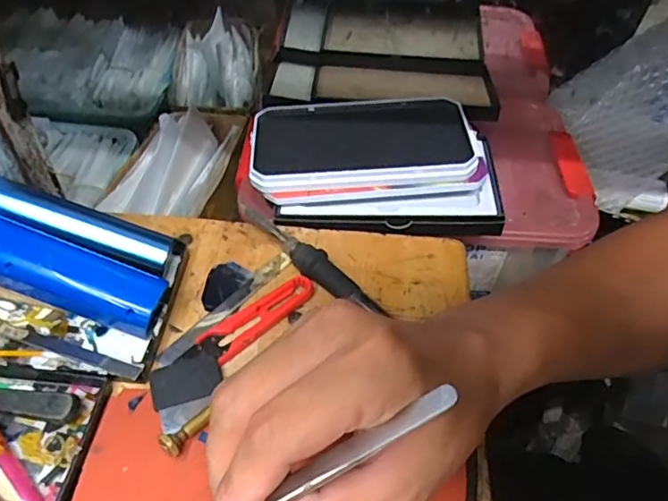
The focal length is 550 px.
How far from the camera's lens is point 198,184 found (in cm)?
57.8

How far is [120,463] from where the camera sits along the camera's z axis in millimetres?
297

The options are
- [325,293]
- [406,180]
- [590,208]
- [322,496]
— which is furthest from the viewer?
[590,208]

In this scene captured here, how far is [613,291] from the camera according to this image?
0.304 m

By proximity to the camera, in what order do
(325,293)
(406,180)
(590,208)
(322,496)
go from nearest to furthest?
(322,496) < (325,293) < (406,180) < (590,208)

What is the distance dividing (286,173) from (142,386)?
18.0 cm

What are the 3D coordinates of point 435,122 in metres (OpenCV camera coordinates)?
(0.086, -0.108, 0.463)

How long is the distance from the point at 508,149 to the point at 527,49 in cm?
18.6

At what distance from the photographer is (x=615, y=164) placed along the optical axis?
58.1cm

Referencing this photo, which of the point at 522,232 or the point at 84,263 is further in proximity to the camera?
the point at 522,232

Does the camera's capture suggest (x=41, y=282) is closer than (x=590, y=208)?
Yes

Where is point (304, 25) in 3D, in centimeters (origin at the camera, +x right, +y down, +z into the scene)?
(-3.2, -24.7, 61.0)

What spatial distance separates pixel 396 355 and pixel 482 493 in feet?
0.490

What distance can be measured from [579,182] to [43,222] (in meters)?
0.433

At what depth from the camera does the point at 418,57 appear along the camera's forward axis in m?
0.565

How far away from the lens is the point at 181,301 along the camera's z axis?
37.5cm

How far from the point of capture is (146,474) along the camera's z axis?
0.964ft

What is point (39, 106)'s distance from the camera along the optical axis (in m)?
0.634

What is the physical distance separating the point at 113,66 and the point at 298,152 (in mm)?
404

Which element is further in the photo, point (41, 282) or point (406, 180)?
point (406, 180)

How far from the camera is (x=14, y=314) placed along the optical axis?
1.175 feet

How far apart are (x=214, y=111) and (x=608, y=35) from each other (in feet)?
1.352

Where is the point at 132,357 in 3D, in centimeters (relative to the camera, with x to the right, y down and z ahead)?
(-12.3, 6.6, 34.3)
